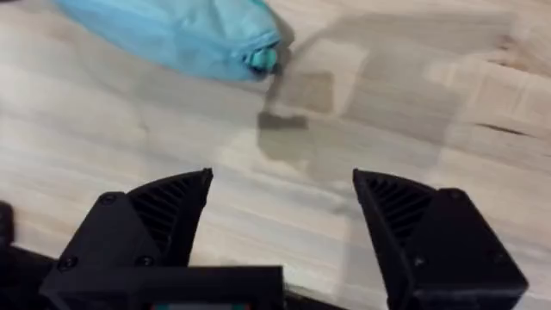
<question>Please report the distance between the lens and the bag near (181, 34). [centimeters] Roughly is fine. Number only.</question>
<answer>26</answer>
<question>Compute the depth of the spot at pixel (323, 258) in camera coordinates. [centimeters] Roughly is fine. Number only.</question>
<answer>40</answer>
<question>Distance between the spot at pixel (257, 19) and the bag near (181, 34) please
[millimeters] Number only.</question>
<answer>66</answer>
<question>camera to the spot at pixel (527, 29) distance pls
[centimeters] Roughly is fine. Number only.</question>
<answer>29</answer>
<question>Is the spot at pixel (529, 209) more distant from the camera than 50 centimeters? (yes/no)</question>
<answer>No.</answer>
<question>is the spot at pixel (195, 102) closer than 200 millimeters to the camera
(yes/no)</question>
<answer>No.</answer>
